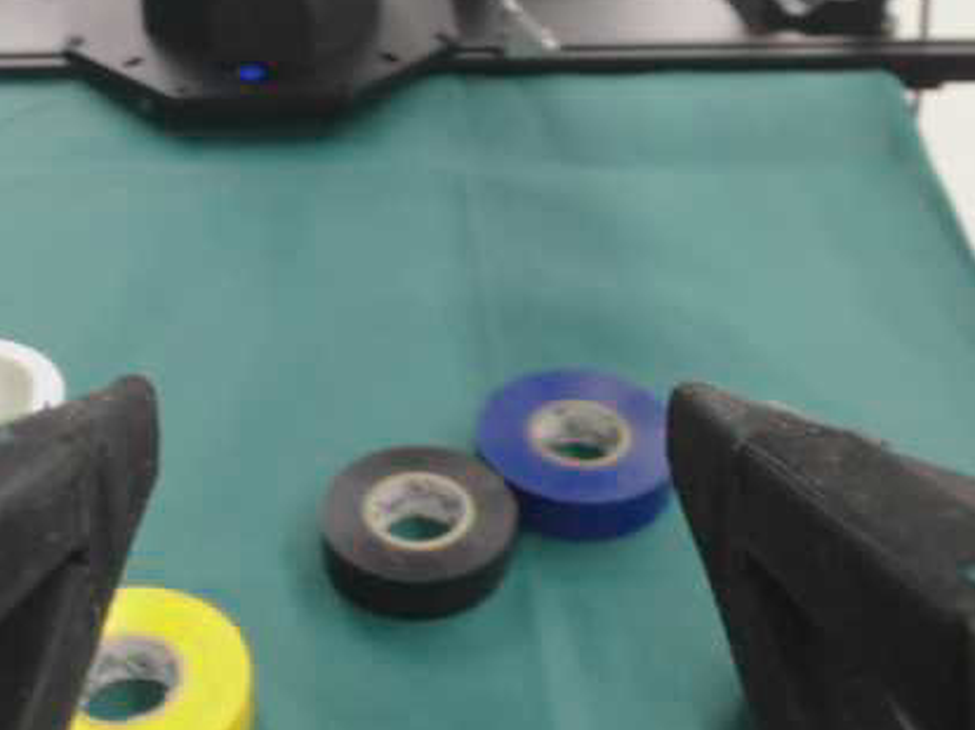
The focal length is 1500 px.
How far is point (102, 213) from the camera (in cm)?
68.5
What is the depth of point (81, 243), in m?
0.665
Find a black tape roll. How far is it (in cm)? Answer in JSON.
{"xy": [420, 521], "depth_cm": 53.1}
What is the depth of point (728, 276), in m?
0.662
